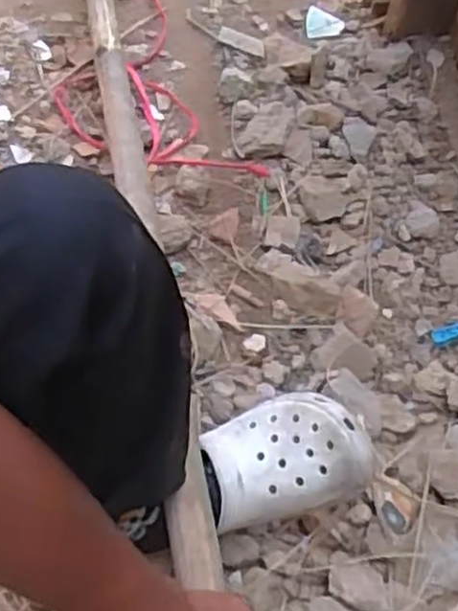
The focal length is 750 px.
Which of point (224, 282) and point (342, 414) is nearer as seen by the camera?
point (342, 414)

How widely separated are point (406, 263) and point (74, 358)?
60.8 cm

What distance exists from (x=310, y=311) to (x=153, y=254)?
1.511ft

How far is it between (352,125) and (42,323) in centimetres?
73.7

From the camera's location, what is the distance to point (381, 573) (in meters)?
0.774

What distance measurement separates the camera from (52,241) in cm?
40.6

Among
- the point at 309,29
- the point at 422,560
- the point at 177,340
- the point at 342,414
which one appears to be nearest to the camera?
the point at 177,340

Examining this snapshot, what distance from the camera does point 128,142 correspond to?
875 mm

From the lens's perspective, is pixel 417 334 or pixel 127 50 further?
pixel 127 50

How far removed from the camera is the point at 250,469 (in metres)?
0.708

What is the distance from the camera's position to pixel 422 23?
113.4cm

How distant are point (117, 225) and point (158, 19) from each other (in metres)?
0.822

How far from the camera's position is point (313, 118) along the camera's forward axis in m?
1.047

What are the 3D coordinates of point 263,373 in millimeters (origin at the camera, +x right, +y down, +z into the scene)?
(38, 75, 892)

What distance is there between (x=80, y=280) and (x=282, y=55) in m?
0.788

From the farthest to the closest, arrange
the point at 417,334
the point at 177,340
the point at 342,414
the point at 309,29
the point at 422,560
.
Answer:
the point at 309,29
the point at 417,334
the point at 422,560
the point at 342,414
the point at 177,340

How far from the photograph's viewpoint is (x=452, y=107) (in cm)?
107.3

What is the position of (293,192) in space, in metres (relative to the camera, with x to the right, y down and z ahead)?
(0.085, -0.152, 0.994)

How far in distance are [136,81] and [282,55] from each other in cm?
22.3

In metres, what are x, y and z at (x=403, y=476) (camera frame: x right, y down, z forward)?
(0.178, 0.171, 0.831)

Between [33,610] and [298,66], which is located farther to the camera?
[298,66]

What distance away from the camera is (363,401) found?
861mm

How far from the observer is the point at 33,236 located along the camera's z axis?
1.329 ft
